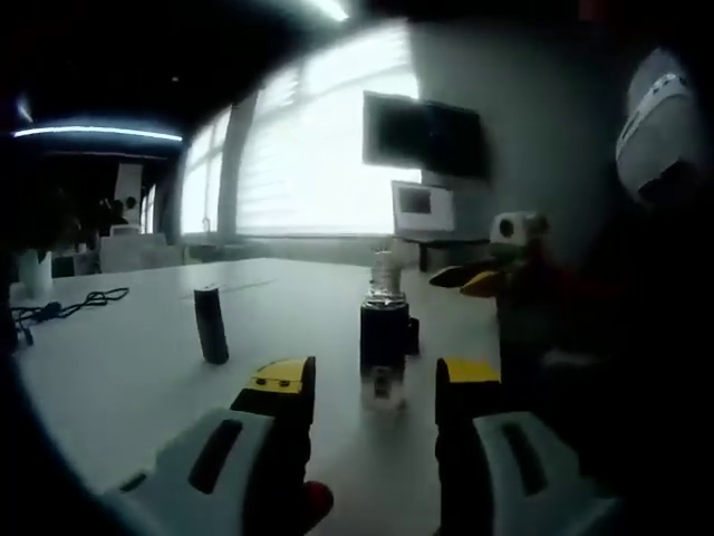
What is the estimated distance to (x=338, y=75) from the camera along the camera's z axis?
1.304m

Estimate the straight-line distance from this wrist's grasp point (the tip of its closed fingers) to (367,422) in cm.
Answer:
8.6

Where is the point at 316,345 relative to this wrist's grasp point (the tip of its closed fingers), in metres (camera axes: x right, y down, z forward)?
(-0.063, 0.063, 0.184)

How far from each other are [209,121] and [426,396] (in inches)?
149.19

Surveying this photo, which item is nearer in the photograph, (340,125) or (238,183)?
(340,125)

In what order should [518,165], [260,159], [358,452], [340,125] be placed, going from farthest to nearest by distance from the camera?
[260,159]
[340,125]
[518,165]
[358,452]

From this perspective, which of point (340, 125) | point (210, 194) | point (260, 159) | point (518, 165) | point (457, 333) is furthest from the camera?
point (210, 194)

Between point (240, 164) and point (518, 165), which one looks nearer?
point (518, 165)

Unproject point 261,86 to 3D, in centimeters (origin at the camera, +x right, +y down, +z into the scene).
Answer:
(-104.6, -180.6, 173.2)

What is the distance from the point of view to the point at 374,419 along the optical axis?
16.3 centimetres

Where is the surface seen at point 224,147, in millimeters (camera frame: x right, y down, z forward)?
(-1565, -1299, 2080)

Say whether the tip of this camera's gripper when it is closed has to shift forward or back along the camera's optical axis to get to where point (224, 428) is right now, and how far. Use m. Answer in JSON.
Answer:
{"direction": "back", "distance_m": 0.070}

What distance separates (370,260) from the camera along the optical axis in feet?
4.384

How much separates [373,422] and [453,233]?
1005 mm

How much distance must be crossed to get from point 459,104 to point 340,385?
1335mm

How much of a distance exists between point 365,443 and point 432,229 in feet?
3.086

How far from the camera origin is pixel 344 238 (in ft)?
4.575

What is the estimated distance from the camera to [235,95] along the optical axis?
1.981 metres

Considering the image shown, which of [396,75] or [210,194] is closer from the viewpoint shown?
[396,75]

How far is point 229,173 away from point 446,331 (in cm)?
250.3

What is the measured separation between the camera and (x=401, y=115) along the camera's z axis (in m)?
0.905

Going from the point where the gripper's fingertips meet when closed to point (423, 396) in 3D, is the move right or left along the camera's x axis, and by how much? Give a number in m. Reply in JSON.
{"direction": "right", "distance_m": 0.058}

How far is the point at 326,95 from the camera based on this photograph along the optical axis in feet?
4.505

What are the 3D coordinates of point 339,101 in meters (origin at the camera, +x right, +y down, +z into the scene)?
(-0.166, -1.107, 1.327)

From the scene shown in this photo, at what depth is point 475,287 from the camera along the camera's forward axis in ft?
0.795

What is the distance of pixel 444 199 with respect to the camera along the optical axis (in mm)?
1020
